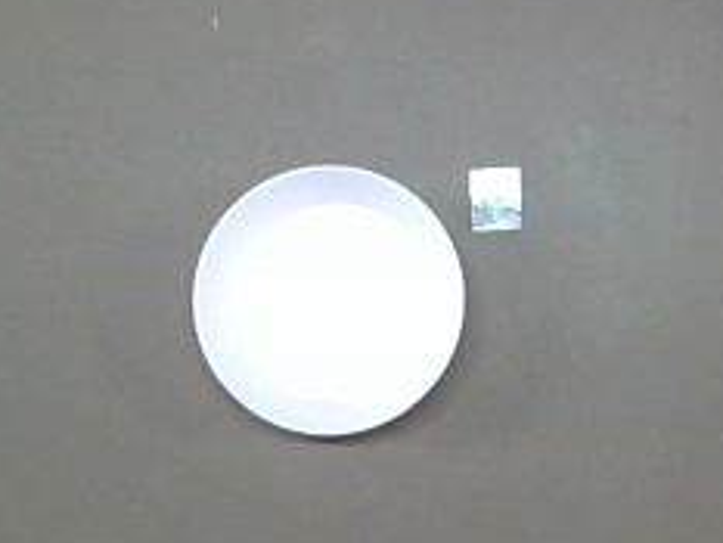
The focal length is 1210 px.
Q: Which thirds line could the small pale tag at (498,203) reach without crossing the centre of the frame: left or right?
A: right
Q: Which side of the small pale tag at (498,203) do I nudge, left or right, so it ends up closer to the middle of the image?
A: right
